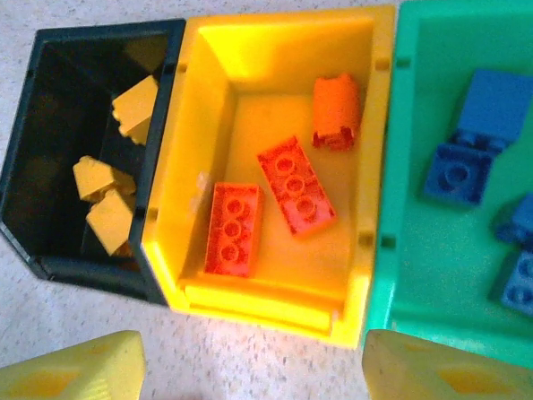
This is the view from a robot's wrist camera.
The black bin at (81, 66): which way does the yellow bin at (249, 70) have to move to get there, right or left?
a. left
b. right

a.

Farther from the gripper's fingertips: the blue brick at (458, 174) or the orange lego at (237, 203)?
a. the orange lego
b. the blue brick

b.

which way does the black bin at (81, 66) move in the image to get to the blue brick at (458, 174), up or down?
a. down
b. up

a.

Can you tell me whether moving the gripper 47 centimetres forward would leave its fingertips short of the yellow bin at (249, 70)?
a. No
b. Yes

a.

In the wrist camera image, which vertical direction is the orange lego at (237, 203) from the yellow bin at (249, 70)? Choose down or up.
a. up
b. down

b.

